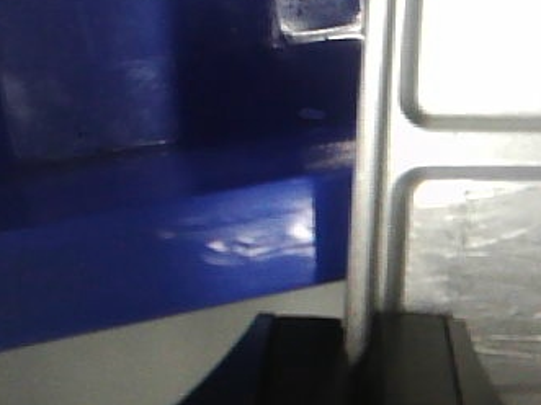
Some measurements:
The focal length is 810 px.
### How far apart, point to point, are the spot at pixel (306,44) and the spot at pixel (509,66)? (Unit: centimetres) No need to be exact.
20 cm

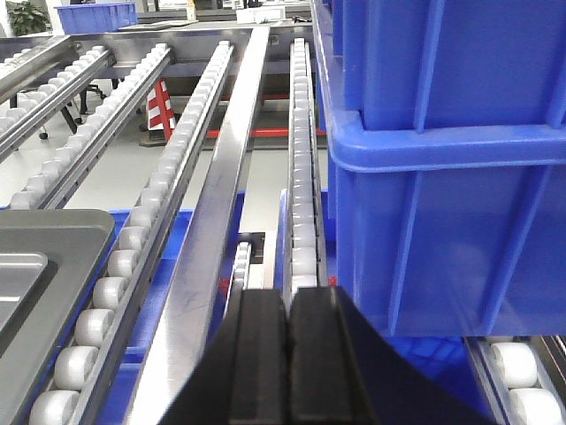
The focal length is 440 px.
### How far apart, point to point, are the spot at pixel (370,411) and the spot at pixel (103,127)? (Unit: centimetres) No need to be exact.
71 cm

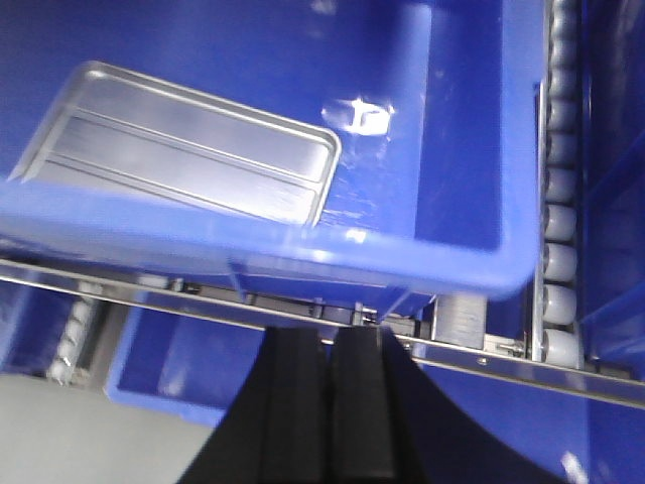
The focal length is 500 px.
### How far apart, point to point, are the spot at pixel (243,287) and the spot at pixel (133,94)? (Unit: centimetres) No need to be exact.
21 cm

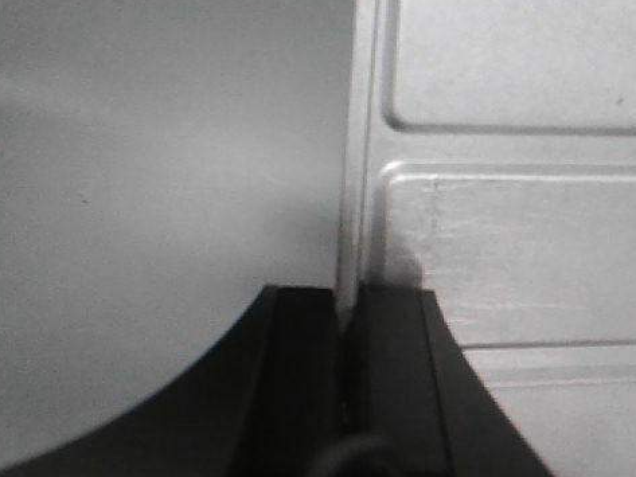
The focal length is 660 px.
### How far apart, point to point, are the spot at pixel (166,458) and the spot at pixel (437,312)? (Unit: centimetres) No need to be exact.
6 cm

